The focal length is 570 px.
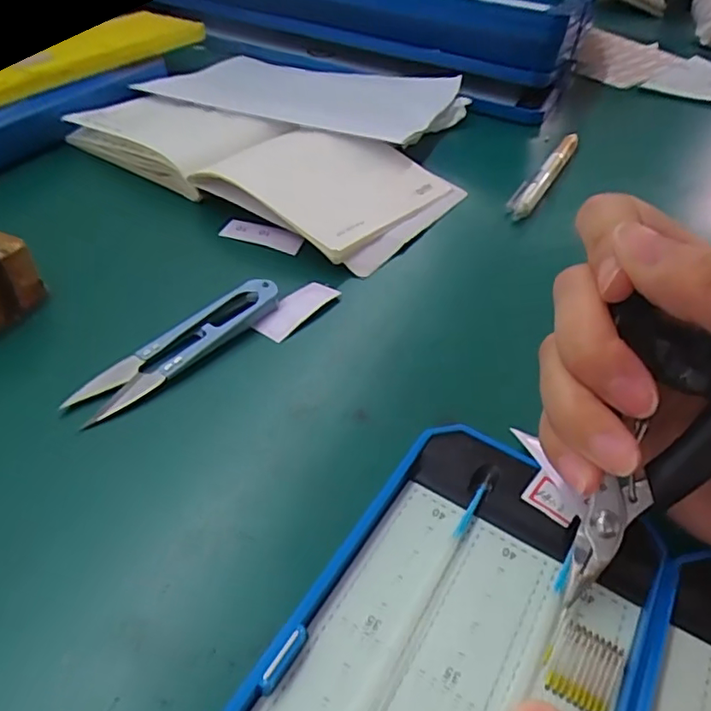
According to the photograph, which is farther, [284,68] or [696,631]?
[284,68]

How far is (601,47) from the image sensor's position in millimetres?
624

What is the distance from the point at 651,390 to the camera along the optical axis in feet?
0.504

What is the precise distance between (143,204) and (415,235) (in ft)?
0.584

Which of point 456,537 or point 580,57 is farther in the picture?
point 580,57

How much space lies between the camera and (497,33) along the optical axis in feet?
1.596

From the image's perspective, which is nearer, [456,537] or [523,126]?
[456,537]

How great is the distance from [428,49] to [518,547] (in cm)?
46.9

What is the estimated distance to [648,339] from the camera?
0.171m

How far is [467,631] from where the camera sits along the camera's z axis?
0.551 feet

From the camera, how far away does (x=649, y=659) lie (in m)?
0.162

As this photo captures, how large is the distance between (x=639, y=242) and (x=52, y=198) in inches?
15.18

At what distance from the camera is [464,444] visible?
0.213 m

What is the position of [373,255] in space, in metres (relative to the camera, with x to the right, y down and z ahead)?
(0.010, -0.054, 0.312)

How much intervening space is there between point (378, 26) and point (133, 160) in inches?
11.49

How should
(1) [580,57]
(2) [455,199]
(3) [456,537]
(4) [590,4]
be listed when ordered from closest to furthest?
(3) [456,537] → (2) [455,199] → (4) [590,4] → (1) [580,57]

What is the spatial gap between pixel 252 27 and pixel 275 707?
609 mm

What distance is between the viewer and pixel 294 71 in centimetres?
54.0

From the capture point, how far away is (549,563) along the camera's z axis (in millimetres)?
185

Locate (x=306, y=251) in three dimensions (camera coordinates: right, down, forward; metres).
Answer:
(-0.026, -0.056, 0.308)

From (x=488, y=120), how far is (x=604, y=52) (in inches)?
9.48

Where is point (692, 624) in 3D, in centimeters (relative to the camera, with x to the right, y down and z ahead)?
(10.1, 8.1, 17.2)

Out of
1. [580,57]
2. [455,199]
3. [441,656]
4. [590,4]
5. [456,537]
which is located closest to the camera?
[441,656]
